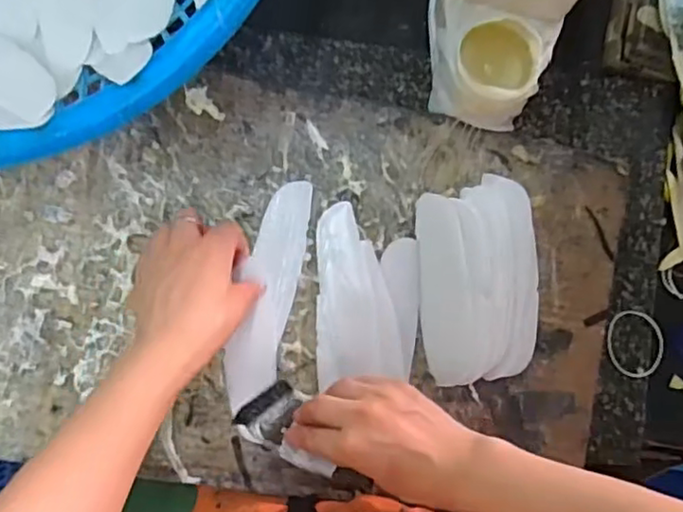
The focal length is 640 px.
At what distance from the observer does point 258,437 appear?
50.3 cm

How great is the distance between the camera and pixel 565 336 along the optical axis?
55.2 centimetres

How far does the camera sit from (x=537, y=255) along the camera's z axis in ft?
1.791

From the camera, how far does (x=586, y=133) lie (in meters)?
0.570

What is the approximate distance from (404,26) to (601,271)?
27.9 cm

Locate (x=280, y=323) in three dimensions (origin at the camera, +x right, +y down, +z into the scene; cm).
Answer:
(-4.9, 5.5, 51.7)

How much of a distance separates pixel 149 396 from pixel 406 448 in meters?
0.169

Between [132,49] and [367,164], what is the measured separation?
0.200 meters

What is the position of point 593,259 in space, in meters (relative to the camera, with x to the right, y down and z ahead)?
(0.221, 0.004, 0.555)

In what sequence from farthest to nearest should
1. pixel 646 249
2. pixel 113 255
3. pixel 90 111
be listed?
pixel 646 249
pixel 113 255
pixel 90 111

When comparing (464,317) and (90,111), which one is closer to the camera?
(90,111)

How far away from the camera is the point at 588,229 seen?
555 millimetres

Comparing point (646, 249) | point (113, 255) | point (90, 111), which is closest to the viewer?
point (90, 111)

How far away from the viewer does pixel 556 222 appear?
0.554 metres

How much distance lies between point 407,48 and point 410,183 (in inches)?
4.70

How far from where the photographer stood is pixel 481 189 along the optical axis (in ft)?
1.777

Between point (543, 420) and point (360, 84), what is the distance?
33.0 centimetres

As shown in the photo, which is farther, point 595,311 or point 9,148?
point 595,311

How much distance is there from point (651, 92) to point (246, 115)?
1.181ft

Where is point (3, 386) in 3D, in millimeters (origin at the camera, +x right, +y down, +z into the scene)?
(-262, 102, 495)

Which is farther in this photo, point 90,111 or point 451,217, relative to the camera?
point 451,217

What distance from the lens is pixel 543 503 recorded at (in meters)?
0.391

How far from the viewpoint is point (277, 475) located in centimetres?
52.0
